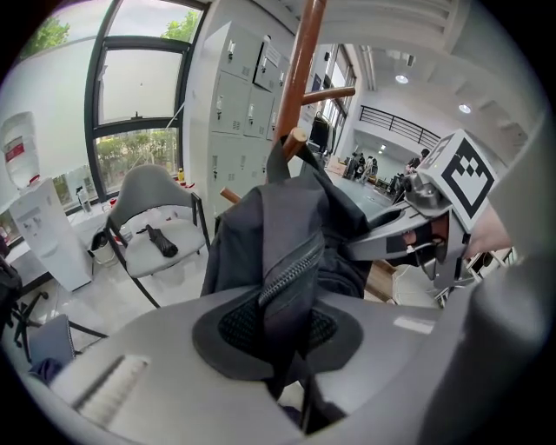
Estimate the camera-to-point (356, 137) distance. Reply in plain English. Maybe 589.6 cm.
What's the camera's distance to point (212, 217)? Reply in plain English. Depth: 119.6 cm.
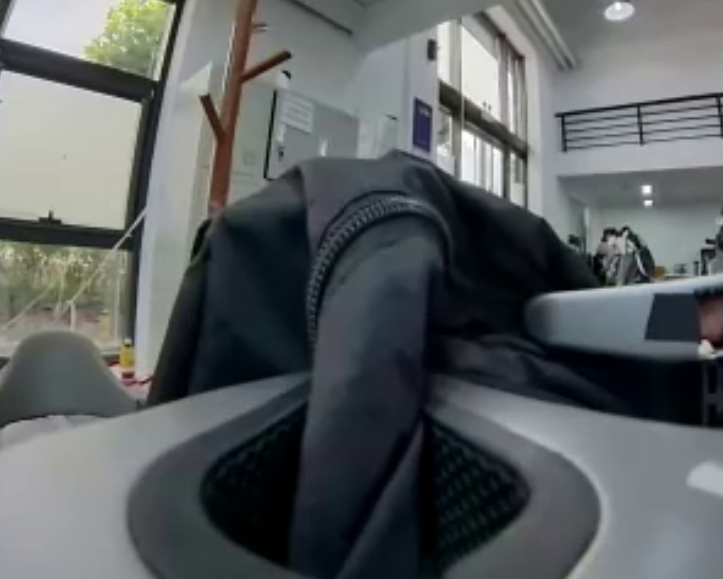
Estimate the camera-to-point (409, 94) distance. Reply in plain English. Maybe 297.1 cm.
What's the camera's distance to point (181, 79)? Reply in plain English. Depth: 158.3 cm.
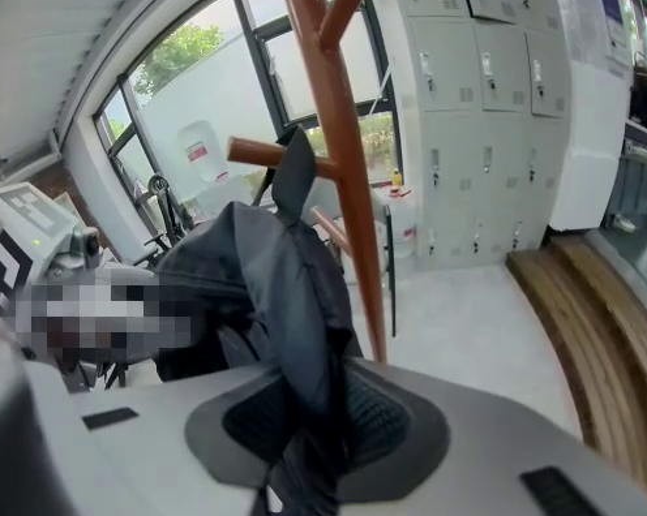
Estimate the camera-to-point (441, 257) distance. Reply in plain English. Maybe 117.1 cm.
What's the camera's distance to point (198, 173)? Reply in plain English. Depth: 128.7 cm.
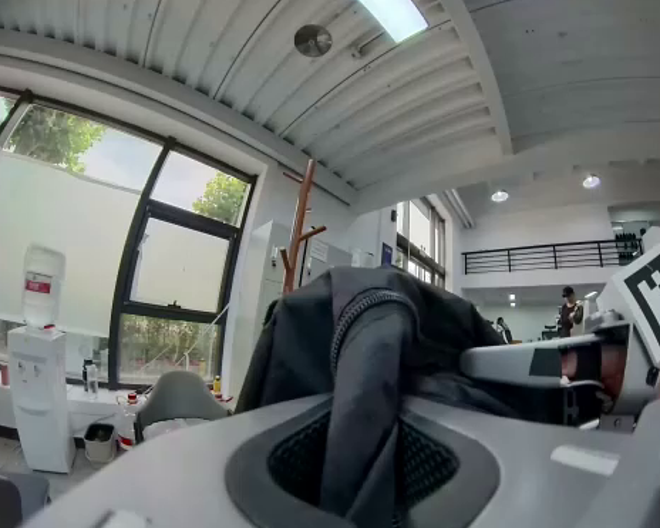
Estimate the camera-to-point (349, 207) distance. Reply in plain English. Maybe 298.4 cm.
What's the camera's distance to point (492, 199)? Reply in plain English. Depth: 631.5 cm.
